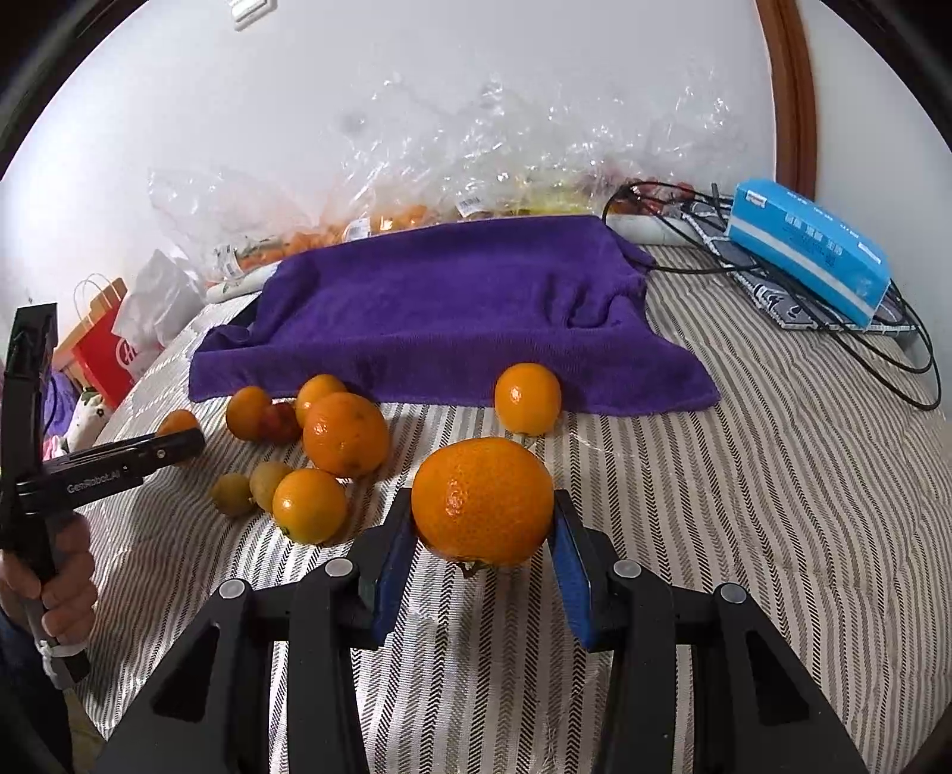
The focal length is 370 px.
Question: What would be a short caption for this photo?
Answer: Gripper holding an orange fruit

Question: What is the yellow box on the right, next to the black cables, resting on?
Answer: The box is blue, not yellow.

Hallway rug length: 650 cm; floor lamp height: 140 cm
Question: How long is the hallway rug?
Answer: The hallway rug is 650 cm long.

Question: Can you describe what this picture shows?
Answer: A black gripper holds an orange fruit above a striped cloth, with more fruit, a purple towel and clear plastic bags behind it, while a hand holds another device on the left.

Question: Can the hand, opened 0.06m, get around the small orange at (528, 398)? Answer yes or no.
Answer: yes

